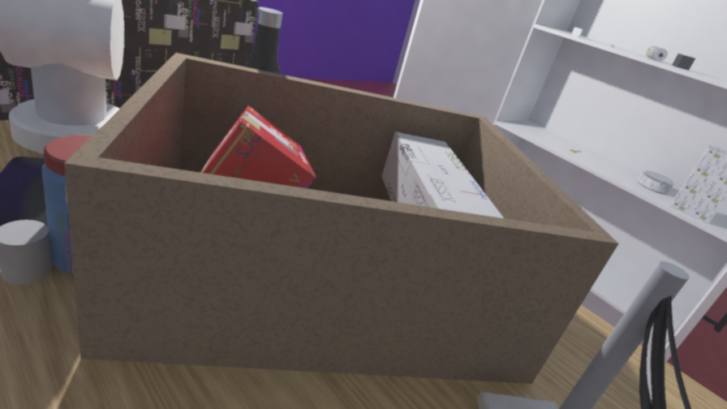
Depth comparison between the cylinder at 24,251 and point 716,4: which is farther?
point 716,4

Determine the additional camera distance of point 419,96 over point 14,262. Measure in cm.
103.1cm

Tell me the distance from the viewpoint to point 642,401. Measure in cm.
27.1cm

